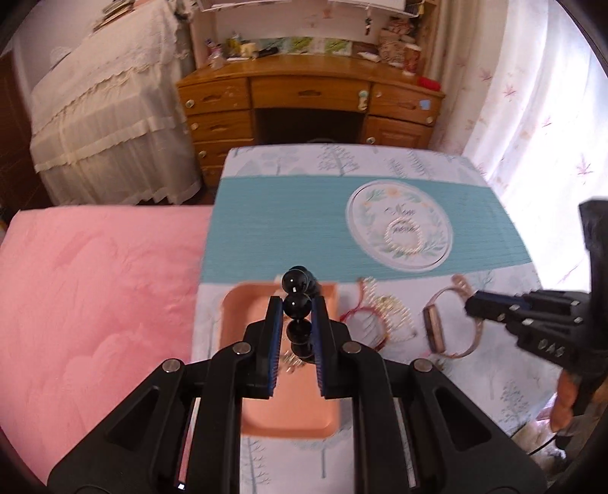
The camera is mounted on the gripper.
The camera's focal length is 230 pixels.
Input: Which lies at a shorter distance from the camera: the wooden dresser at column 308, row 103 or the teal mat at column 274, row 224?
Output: the teal mat
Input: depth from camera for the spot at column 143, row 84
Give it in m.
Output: roughly 0.728 meters
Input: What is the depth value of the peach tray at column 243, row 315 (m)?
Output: roughly 0.290 meters
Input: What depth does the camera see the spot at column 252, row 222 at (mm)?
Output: roughly 392 millimeters
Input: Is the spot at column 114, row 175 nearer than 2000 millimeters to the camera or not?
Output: yep
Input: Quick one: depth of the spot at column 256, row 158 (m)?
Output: roughly 0.500 meters
